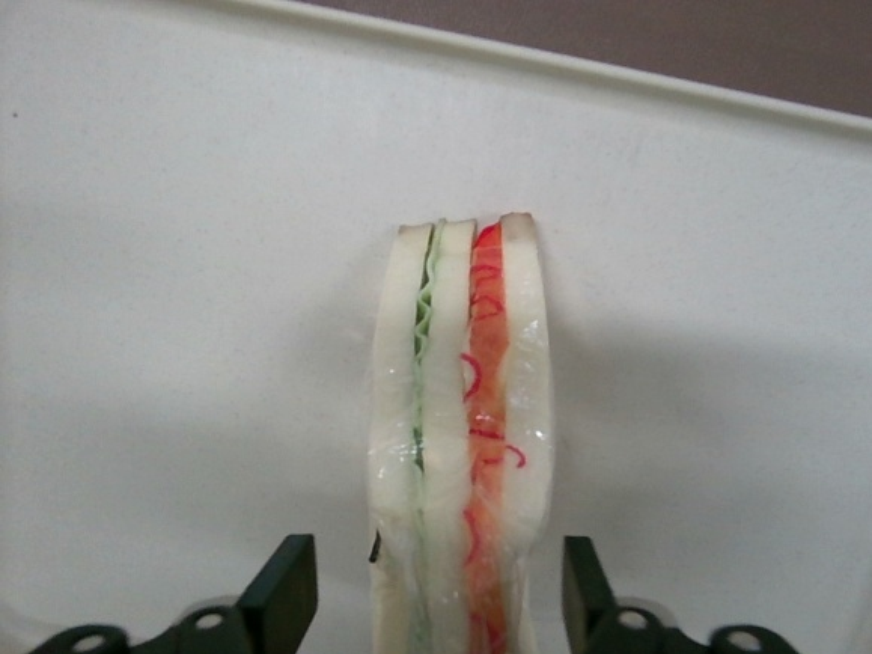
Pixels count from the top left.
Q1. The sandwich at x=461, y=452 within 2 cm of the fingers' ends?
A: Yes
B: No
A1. B

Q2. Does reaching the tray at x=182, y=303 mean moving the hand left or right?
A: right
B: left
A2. B

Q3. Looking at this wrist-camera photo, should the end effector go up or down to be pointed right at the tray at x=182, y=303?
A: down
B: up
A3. B

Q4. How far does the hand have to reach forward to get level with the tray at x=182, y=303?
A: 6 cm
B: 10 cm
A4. A

